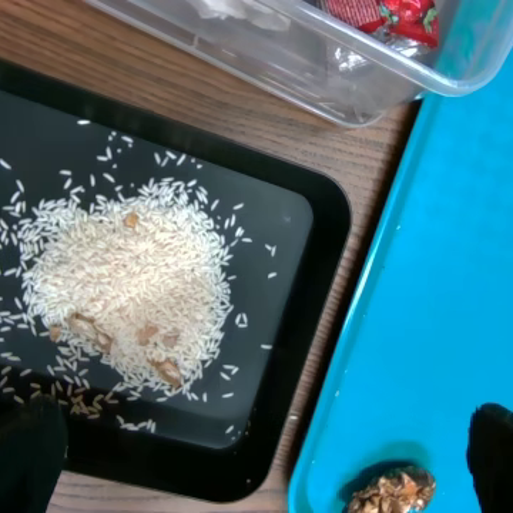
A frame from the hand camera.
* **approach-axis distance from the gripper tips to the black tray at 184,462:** 121 millimeters
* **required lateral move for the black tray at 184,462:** left
